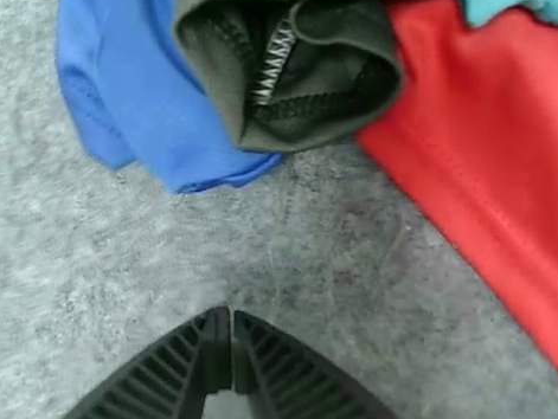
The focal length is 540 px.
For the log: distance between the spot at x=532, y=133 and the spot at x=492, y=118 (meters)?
0.01
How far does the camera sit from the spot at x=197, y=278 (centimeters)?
13
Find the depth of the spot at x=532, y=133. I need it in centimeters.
13
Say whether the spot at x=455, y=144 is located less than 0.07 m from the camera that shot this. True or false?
False.
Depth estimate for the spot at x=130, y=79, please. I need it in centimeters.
14
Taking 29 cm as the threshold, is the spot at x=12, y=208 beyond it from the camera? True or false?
False.
